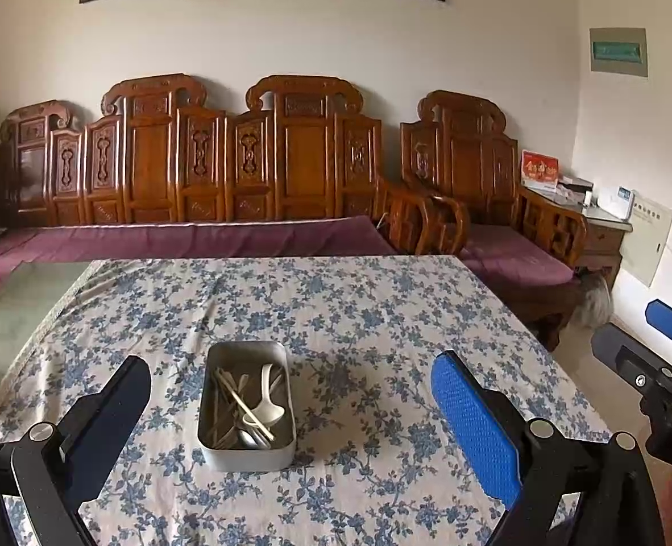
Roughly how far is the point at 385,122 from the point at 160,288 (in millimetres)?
1293

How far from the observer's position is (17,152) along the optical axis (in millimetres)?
1165

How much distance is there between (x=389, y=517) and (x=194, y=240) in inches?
46.41

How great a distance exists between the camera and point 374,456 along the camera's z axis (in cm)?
43.0

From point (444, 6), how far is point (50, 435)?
1.979 m

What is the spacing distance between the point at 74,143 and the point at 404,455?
1.798 metres

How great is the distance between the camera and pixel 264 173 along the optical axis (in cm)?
147.2

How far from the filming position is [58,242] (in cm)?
115.3

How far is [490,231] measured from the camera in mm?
1565

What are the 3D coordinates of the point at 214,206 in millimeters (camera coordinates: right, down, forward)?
(-535, -294, 1466)

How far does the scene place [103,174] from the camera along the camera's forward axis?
1320 millimetres

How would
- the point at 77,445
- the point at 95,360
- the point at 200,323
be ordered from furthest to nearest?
the point at 200,323 → the point at 95,360 → the point at 77,445

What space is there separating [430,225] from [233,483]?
909mm

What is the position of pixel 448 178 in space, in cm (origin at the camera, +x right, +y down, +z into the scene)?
(56.5, -45.9, 162.9)

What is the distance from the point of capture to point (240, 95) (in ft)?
4.576

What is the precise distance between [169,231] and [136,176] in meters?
0.345

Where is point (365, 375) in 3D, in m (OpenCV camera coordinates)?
(0.052, 0.172, 0.576)

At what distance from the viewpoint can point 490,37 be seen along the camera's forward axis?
1.425 meters

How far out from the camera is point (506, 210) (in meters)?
1.715

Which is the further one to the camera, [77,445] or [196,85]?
[196,85]

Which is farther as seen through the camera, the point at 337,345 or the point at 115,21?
the point at 115,21

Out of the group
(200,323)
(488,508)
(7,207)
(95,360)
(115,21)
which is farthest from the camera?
(7,207)

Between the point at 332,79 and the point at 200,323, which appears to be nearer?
the point at 200,323
